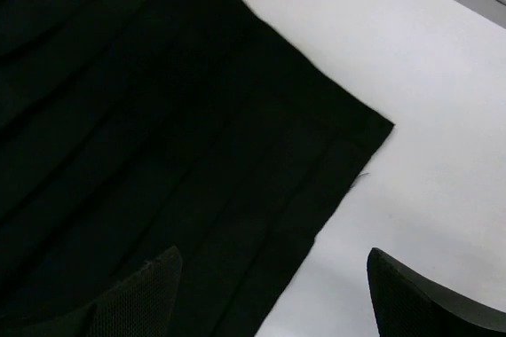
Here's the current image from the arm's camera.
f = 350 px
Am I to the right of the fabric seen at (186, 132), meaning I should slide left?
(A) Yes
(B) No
A
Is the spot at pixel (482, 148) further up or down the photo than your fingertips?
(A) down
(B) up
B
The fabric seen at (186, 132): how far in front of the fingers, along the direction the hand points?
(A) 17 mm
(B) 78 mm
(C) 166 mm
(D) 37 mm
C
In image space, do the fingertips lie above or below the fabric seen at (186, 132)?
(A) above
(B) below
B
